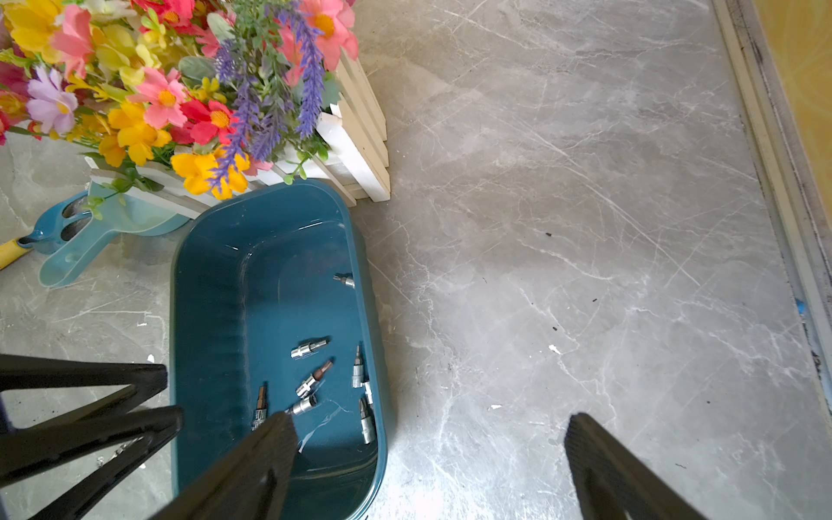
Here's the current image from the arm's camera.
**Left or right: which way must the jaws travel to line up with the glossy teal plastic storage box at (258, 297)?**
Left.

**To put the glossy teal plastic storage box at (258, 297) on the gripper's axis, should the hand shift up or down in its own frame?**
Down.

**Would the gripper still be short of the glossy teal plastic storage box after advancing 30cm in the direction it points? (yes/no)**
No.

